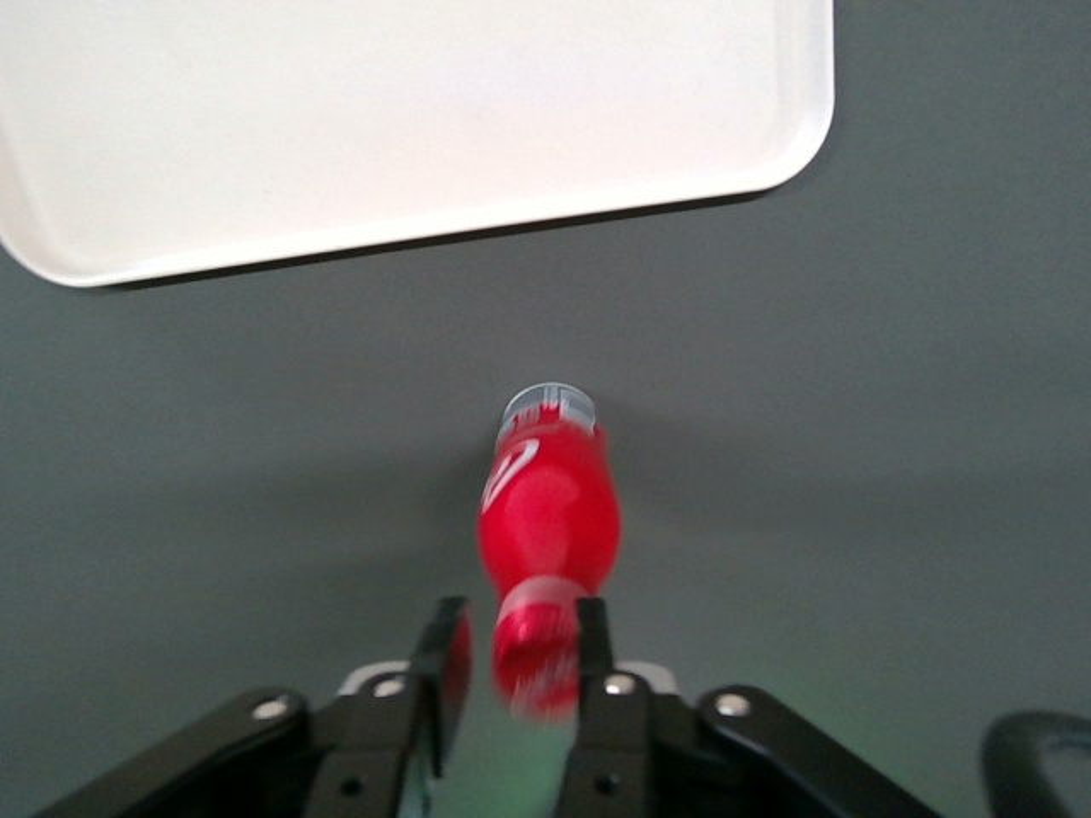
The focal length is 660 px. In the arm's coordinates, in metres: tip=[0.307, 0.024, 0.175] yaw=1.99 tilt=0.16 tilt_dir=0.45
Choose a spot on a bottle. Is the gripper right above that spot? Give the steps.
Bottle: at (548, 520)
Going straight down, the gripper lands at: (516, 591)
Offset right in the picture ≈ 0.008 m
Offset up in the picture ≈ 0.001 m
Picture right, in the arm's axes = (cos(yaw), sin(yaw)) = (cos(1.99), sin(1.99)) = (-0.407, 0.913)
Picture up, in the arm's axes = (-sin(yaw), cos(yaw)) = (-0.913, -0.407)
Move = offset right · picture right + offset up · picture up = 0.008 · (-0.407, 0.913) + 0.001 · (-0.913, -0.407) = (-0.004, 0.007) m
New position = tip + move = (0.307, 0.024) + (-0.004, 0.007) = (0.303, 0.031) m
Distance to move = √((-0.004)² + 0.007²) = 0.008 m
Lined up (within 0.02 m)? 0.008 < 0.02, so yes
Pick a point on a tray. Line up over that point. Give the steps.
Tray: at (195, 135)
Going straight down, the gripper lands at: (516, 591)
Offset right in the picture ≈ -0.147 m
Offset up in the picture ≈ 0.134 m
Picture right, in the arm's axes = (cos(yaw), sin(yaw)) = (cos(1.99), sin(1.99)) = (-0.407, 0.913)
Picture up, in the arm's axes = (-sin(yaw), cos(yaw)) = (-0.913, -0.407)
Move = offset right · picture right + offset up · picture up = -0.147 · (-0.407, 0.913) + 0.134 · (-0.913, -0.407) = (-0.063, -0.189) m
New position = tip + move = (0.307, 0.024) + (-0.063, -0.189) = (0.244, -0.165) m
Distance to move = √((-0.063)² + (-0.189)²) = 0.199 m
Lined up before the move (within 0.02 m)? 0.199 ≥ 0.02, so no
